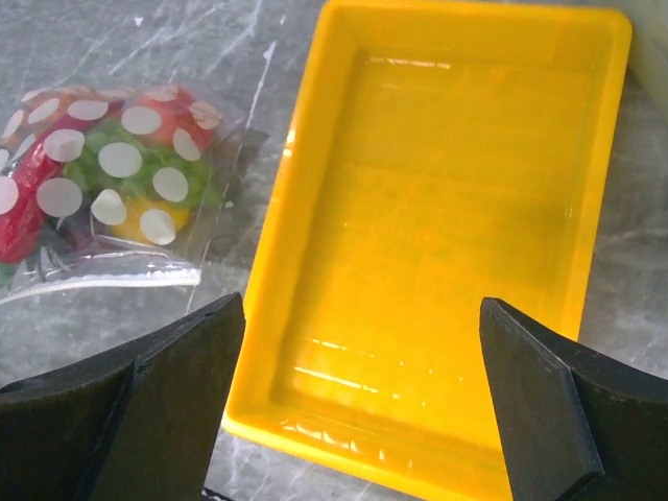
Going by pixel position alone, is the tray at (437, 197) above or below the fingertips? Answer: Above
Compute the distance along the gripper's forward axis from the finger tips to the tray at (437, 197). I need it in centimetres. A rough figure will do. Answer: ~21 cm
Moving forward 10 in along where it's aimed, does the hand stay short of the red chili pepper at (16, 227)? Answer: No
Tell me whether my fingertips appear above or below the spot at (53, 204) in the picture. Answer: Below
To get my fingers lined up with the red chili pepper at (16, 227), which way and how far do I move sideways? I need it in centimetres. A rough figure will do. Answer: 26 cm left
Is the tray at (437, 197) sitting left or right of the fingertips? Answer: Right
